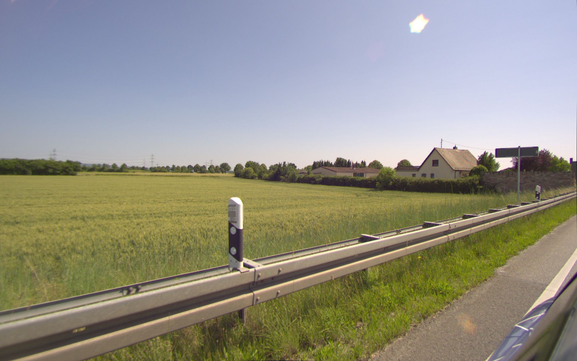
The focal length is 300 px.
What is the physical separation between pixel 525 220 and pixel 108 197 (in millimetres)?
27395

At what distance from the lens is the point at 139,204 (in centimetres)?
2094

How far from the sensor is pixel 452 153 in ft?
198

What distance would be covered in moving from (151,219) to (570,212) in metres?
18.6

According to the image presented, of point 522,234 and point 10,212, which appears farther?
point 10,212

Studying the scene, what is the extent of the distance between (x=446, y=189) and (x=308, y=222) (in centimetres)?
3656

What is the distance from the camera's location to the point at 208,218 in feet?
43.8

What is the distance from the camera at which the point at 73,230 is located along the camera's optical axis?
10.5m

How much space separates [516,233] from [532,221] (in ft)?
8.36

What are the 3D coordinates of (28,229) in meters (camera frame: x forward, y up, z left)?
(10.53, -1.79, 9.04)

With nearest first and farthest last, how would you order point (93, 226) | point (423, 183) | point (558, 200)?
1. point (93, 226)
2. point (558, 200)
3. point (423, 183)

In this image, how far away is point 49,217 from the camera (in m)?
14.2

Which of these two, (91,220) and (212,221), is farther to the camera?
(91,220)

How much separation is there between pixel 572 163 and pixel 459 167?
15573mm

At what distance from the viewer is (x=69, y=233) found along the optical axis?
30.7 feet

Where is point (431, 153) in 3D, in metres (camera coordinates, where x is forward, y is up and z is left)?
(61.37, 4.62, -30.31)

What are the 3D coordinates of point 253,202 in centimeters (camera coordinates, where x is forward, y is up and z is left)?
(2347, -194, 243)

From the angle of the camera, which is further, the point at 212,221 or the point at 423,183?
the point at 423,183

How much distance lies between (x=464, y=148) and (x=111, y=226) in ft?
228

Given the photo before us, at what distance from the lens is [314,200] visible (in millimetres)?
26826

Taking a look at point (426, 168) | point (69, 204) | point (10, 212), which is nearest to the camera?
point (10, 212)

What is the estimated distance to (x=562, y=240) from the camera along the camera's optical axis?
7.42 metres

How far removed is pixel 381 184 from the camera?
165ft
